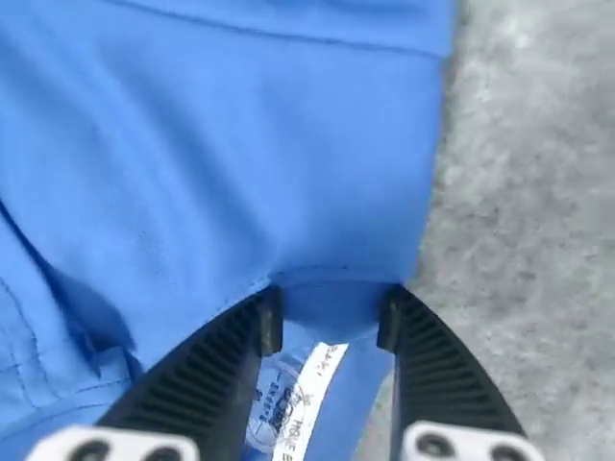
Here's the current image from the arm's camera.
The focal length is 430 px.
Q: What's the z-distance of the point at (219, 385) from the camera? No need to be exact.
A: Its depth is about 4 inches.
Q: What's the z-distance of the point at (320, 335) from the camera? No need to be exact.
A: Its depth is about 5 inches.
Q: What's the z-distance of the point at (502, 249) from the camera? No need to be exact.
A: Its depth is about 5 inches.
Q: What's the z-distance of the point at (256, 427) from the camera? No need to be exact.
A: Its depth is about 6 inches.
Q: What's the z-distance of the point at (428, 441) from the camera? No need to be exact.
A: Its depth is about 3 inches.
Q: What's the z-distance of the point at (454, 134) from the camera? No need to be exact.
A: Its depth is about 4 inches.
